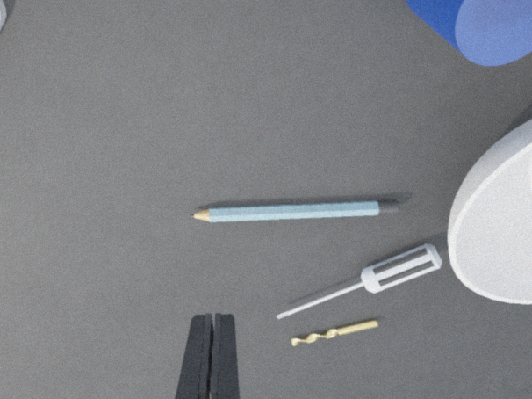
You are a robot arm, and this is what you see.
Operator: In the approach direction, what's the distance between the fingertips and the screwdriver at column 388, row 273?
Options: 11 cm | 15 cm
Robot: 11 cm
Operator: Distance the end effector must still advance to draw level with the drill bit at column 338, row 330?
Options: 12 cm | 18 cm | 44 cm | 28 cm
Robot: 12 cm
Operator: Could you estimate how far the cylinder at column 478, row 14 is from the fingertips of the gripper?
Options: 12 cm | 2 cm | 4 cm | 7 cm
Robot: 12 cm
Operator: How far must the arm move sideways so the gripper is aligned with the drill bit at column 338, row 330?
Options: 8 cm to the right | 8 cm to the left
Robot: 8 cm to the right
